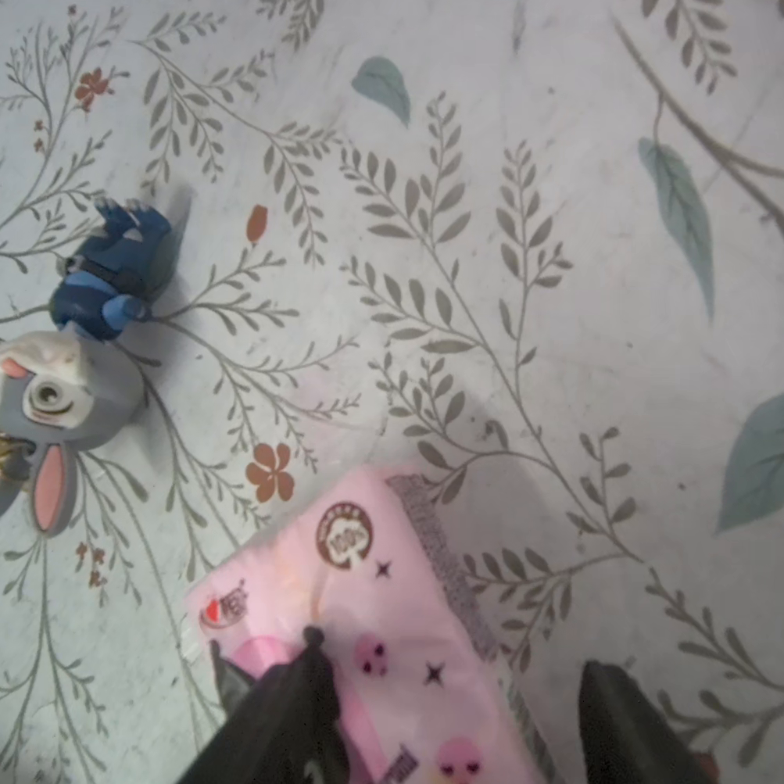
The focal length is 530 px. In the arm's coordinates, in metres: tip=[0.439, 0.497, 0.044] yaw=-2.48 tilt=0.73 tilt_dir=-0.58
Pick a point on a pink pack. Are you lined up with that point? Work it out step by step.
Pink pack: pixel (398, 581)
Spot straight below the gripper: (446, 698)
Offset right in the image ~ -0.005 m
Offset up in the image ~ 0.019 m
Image right, in the arm's axes = (cos(yaw), sin(yaw)) = (cos(-2.48), sin(-2.48)) = (-0.789, -0.614)
Image up, in the arm's axes = (-sin(yaw), cos(yaw)) = (0.614, -0.789)
Move = offset right * image right + offset up * image up = -0.005 * (-0.789, -0.614) + 0.019 * (0.614, -0.789) = (0.016, -0.012) m
Target = tip + move = (0.439, 0.497) + (0.016, -0.012) = (0.455, 0.485) m
Length of the move = sqrt(0.016**2 + (-0.012)**2) = 0.02000 m
Lined up (within 0.02 m)? 0.02000 >= 0.02, so no
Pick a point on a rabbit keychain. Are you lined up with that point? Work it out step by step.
Rabbit keychain: pixel (58, 378)
Spot straight below the gripper: (446, 698)
Offset right in the image ~ -0.092 m
Offset up in the image ~ 0.059 m
Image right, in the arm's axes = (cos(yaw), sin(yaw)) = (cos(-2.48), sin(-2.48)) = (-0.789, -0.614)
Image up, in the arm's axes = (-sin(yaw), cos(yaw)) = (0.614, -0.789)
Move = offset right * image right + offset up * image up = -0.092 * (-0.789, -0.614) + 0.059 * (0.614, -0.789) = (0.109, 0.010) m
Target = tip + move = (0.439, 0.497) + (0.109, 0.010) = (0.548, 0.507) m
Length of the move = sqrt(0.109**2 + 0.010**2) = 0.109 m
Lined up (within 0.02 m)? 0.109 >= 0.02, so no
